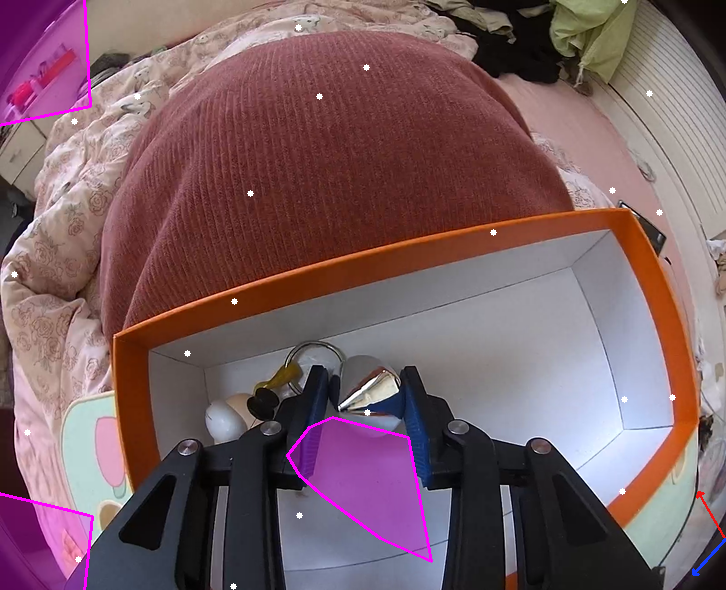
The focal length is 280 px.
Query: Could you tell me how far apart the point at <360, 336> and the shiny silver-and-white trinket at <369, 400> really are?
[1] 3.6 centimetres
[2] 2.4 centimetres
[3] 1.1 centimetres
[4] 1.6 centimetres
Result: [1] 3.6 centimetres
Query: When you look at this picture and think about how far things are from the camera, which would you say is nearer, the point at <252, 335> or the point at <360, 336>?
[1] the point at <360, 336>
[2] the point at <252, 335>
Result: [2] the point at <252, 335>
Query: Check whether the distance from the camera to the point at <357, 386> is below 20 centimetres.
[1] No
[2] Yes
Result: [2] Yes
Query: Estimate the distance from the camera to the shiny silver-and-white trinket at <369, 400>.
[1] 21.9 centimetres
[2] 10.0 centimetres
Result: [2] 10.0 centimetres
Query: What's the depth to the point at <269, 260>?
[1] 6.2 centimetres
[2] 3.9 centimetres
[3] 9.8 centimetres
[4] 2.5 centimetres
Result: [3] 9.8 centimetres
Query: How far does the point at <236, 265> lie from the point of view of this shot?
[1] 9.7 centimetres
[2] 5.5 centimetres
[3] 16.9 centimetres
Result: [1] 9.7 centimetres
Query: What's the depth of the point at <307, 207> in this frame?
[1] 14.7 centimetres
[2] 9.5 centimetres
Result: [2] 9.5 centimetres
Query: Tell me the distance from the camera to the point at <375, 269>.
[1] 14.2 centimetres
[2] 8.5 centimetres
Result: [2] 8.5 centimetres
